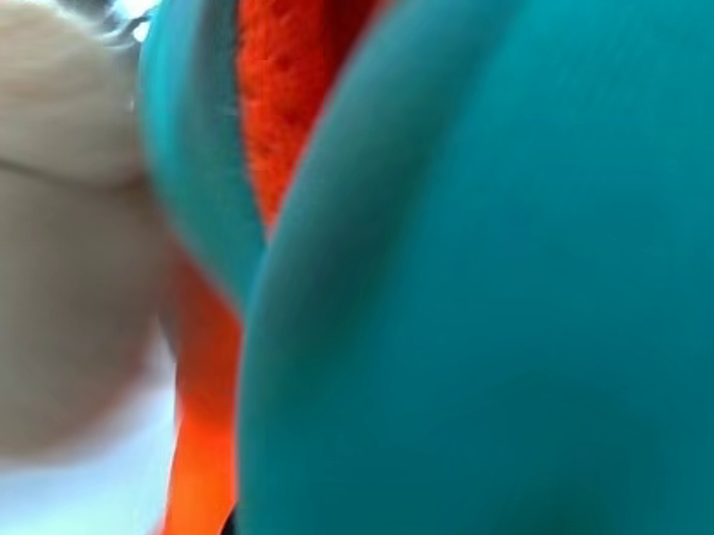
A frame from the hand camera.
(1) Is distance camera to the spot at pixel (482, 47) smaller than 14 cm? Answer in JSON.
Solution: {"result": true}
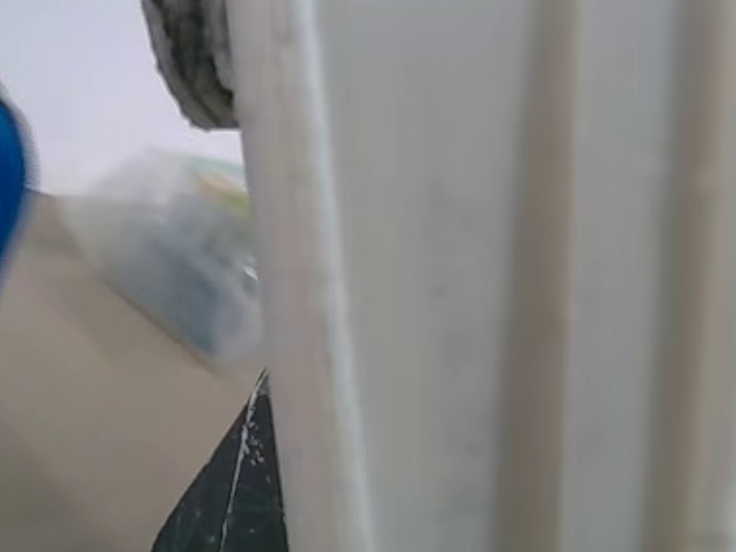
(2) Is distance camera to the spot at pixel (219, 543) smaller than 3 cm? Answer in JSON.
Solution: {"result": false}
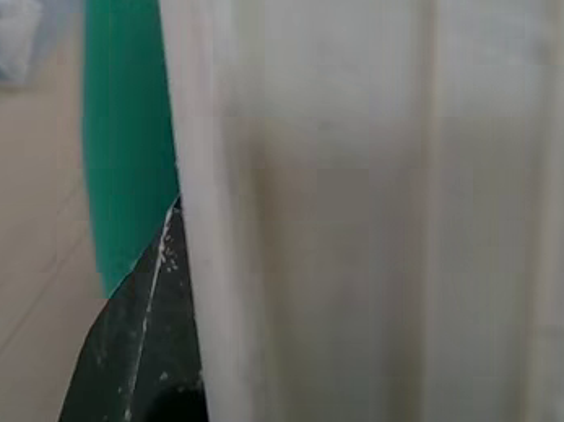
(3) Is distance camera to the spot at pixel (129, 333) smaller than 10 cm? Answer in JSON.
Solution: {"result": true}
